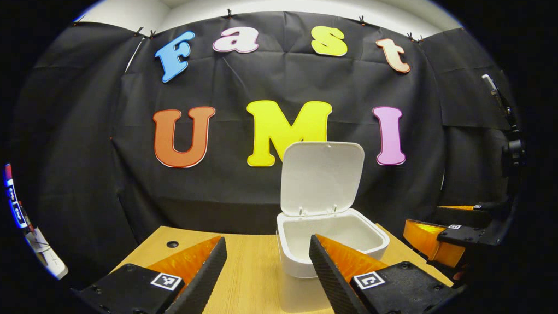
Operator: Estimate the distance from the camera to the surface at x=184, y=119. In cm, please.
Robot: The surface at x=184, y=119 sits about 65.9 cm away.
Operator: distance from camera to the surface at x=328, y=281 in cm?
Robot: I'd say 7.8 cm.
Operator: Quick one: the surface at x=186, y=192 nearer the lens than the wooden desktop at x=251, y=294? Write 1 for yes and 0 for no.
Robot: 0
Operator: How far does the wooden desktop at x=251, y=294 sit from the surface at x=169, y=126 in cm?
Robot: Roughly 76.7 cm.
Operator: Find the depth of the surface at x=239, y=59. In cm, please.
Robot: About 64.2 cm from the camera.
Operator: Where along the depth axis is the surface at x=235, y=38, counting from the camera in cm?
Robot: The surface at x=235, y=38 sits about 63.7 cm away.
Operator: I need the actual distance from the surface at x=235, y=38 to the surface at x=184, y=119, not the on-screen one. In cm, please.
Robot: Estimated: 50.8 cm.
Operator: From the camera's point of view, is the surface at x=257, y=95 more than 44 cm away? Write 1 for yes and 0 for no.
Robot: 1
